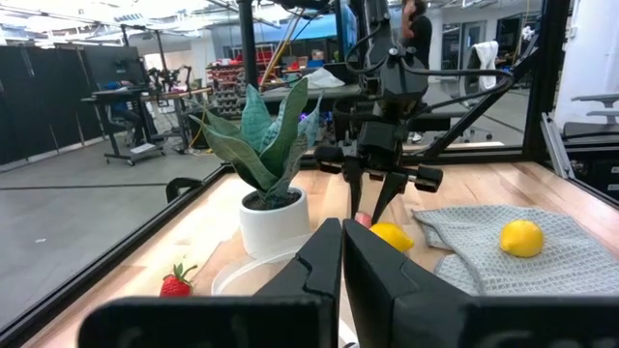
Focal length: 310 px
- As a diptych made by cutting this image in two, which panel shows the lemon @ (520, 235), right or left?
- Right
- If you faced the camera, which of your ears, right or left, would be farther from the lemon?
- Right
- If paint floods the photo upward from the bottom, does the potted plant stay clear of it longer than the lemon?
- Yes
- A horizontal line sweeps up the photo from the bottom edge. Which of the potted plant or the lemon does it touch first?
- The lemon
